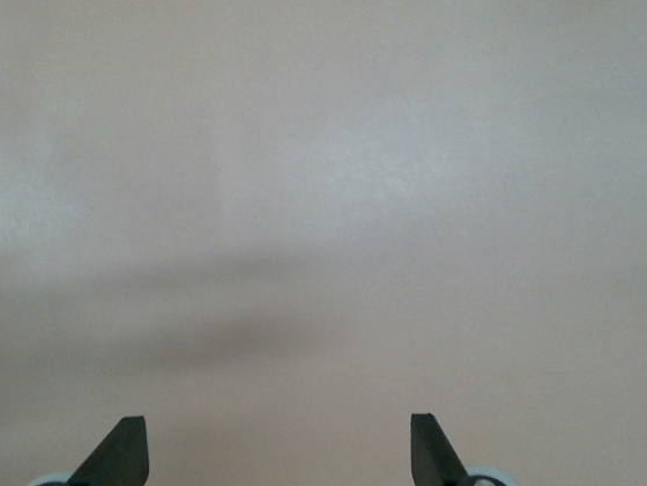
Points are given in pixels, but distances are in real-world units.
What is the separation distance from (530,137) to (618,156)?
0.370 feet

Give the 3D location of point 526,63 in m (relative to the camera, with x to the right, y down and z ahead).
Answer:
(0.244, -0.217, 0.551)

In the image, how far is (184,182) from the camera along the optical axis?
0.553m

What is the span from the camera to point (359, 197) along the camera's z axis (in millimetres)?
561

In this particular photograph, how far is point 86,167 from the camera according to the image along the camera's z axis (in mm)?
548

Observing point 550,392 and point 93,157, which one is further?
point 550,392

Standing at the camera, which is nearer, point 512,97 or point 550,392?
point 512,97

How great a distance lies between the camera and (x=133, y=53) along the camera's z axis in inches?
21.17

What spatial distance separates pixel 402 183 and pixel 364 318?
0.584 ft

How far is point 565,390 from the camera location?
590 mm

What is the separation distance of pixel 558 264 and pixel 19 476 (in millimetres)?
766

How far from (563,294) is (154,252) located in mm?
525

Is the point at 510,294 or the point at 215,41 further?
the point at 510,294

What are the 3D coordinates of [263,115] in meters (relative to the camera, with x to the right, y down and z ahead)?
(-0.073, -0.155, 0.548)

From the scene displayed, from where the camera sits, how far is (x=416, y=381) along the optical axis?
58.5 cm

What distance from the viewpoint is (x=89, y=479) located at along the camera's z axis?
110mm

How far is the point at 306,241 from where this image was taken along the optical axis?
566 mm

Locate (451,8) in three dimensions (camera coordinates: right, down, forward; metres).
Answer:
(0.152, -0.279, 0.543)

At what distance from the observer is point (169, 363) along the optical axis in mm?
574

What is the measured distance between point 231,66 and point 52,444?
547 mm

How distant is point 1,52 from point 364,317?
55.3 centimetres
